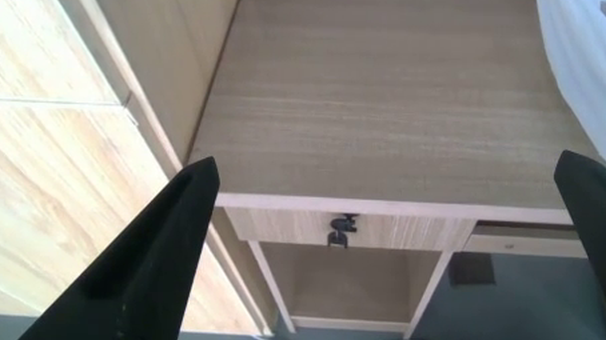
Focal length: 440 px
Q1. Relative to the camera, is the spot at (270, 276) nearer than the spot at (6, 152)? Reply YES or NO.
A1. NO

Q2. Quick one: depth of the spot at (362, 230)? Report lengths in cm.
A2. 50.7

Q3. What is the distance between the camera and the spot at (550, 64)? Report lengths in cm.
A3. 48.0

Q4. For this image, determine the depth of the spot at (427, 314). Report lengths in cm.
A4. 103.2

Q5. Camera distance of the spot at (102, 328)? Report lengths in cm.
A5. 7.7

